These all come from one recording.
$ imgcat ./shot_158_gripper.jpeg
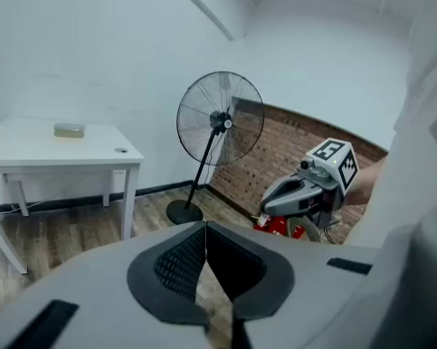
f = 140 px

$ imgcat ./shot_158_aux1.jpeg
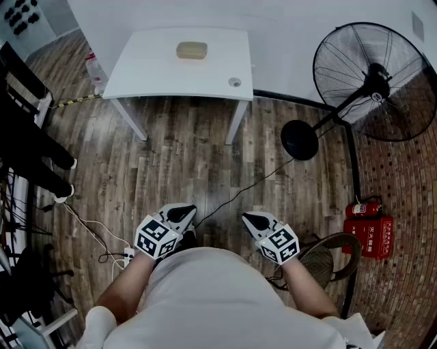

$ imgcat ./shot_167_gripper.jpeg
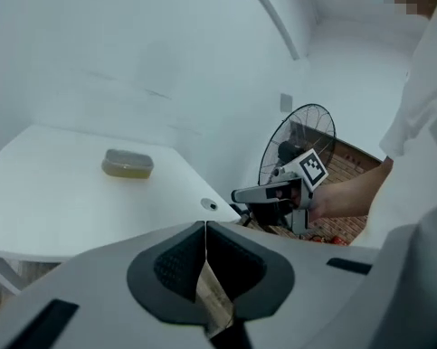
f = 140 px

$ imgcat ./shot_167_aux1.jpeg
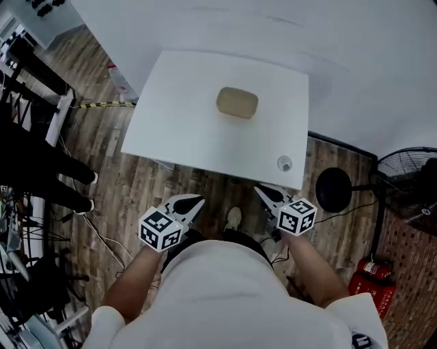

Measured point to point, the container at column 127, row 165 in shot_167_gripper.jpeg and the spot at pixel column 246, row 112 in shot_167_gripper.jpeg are one thousand forty-eight millimetres apart.
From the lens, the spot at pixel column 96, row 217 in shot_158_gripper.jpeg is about nine hundred forty-one millimetres away.
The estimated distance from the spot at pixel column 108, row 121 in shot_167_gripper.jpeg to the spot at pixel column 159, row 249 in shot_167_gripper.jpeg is seven hundred thirty-three millimetres.
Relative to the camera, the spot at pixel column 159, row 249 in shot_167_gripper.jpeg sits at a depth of sixty-seven millimetres.
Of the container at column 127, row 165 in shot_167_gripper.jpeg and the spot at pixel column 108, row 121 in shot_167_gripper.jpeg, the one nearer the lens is the container at column 127, row 165 in shot_167_gripper.jpeg.
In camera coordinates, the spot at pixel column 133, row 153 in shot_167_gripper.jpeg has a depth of four hundred forty-three millimetres.
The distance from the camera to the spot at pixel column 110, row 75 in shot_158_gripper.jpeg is six hundred twenty-two millimetres.
